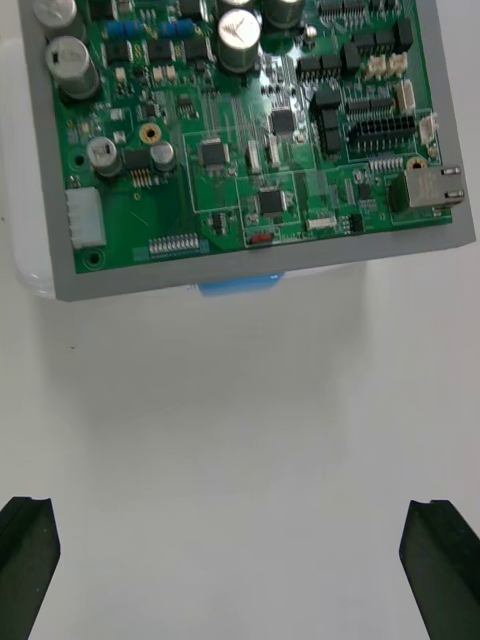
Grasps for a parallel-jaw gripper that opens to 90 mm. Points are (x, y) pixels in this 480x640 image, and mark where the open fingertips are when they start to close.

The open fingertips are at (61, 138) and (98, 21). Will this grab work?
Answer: No

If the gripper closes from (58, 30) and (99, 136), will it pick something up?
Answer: No

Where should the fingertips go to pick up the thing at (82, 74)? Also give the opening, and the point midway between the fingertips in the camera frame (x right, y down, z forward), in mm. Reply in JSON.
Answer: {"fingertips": [[41, 85], [112, 61]], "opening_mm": 32, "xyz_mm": [-68, -108, 169]}

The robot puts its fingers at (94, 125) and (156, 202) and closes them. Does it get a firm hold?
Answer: Yes

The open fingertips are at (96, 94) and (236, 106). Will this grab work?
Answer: No

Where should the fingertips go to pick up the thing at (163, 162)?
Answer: [[75, 156], [196, 163]]

